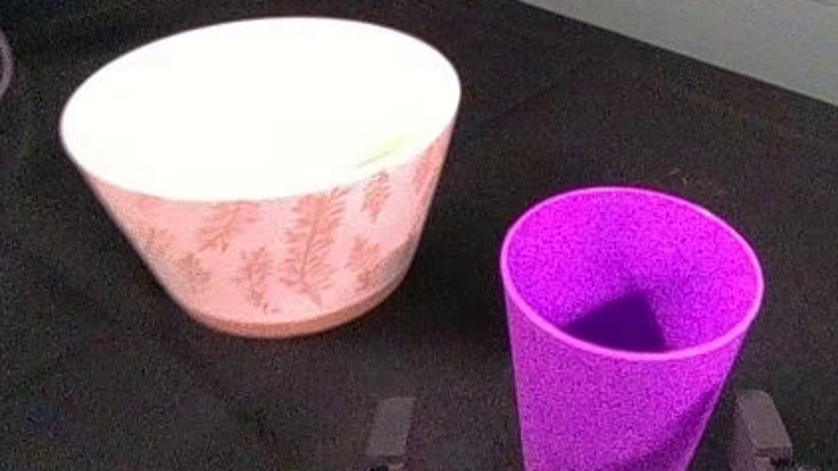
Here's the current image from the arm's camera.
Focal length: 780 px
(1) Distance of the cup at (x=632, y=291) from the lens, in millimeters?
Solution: Estimated at 229 mm.
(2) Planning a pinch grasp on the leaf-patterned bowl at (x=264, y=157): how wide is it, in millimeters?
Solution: roughly 111 mm
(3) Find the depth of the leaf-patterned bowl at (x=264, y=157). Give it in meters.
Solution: The depth is 0.339 m.
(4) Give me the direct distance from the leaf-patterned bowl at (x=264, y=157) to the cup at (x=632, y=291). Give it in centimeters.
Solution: Best guess: 18.5 cm.
